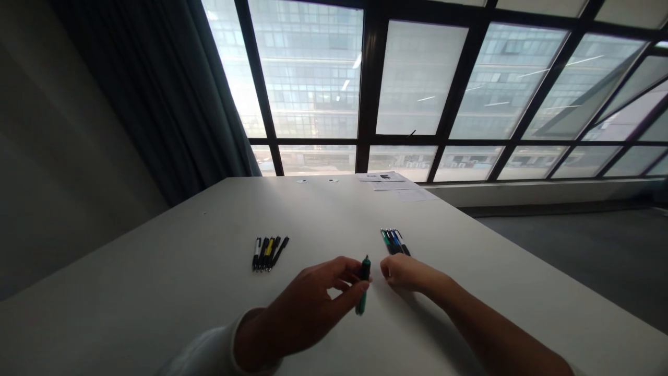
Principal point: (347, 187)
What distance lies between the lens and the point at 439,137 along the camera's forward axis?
155.3 cm

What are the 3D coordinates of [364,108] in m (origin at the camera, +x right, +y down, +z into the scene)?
(0.140, -0.857, 1.335)

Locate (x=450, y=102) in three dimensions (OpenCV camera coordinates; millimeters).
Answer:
(891, -981, 1413)

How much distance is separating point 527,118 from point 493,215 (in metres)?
1.369

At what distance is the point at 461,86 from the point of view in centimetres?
135.7

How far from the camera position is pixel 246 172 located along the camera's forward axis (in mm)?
1338

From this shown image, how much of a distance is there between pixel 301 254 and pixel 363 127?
1.375 metres

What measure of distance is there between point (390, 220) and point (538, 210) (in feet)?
7.307

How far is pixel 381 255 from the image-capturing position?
43.8 cm

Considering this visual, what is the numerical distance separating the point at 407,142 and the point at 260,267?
1659mm

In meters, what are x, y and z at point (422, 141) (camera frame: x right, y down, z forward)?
(0.745, -0.610, 1.612)

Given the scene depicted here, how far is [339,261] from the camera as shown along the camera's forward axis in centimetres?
20.5

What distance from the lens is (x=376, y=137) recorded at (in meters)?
1.531

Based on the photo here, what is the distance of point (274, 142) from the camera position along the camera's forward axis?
141.5 centimetres

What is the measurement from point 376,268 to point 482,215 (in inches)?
85.63

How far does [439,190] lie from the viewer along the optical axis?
185.0 cm

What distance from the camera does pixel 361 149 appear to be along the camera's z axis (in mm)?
1487
